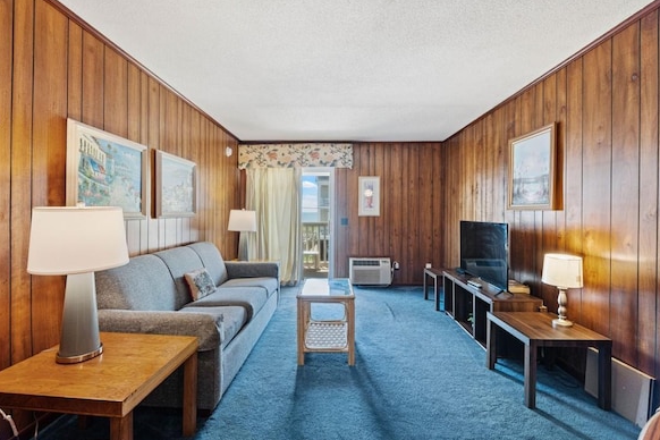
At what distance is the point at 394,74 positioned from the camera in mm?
2671

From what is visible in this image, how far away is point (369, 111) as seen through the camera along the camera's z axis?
3.68 meters

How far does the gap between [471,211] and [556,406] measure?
2.62 metres

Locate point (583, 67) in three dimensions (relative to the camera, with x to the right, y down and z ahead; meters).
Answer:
(1.82, -1.10, 2.33)

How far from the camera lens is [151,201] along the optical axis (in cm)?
280

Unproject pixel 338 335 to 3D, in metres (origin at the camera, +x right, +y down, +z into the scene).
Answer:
(0.07, 1.08, 2.99)

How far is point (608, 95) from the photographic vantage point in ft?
6.97

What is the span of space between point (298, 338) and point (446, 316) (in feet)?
6.66

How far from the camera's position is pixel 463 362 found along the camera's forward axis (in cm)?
267

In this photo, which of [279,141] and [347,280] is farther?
[279,141]

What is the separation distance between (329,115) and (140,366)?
3182mm

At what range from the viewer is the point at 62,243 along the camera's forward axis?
1303mm

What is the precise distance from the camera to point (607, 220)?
2132 millimetres

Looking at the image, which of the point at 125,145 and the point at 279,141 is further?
the point at 279,141

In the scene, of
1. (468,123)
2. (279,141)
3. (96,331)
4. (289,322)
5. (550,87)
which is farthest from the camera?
(279,141)

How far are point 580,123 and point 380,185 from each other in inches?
122

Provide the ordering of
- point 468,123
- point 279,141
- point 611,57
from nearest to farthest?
point 611,57
point 468,123
point 279,141

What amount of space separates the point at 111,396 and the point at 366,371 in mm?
1796

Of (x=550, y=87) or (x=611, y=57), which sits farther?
(x=550, y=87)

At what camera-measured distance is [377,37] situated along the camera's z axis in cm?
211

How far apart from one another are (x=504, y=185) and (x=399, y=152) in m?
2.16

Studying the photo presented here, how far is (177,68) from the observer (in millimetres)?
2566

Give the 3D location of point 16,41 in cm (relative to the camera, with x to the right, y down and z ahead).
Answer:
(-160, -91, 157)
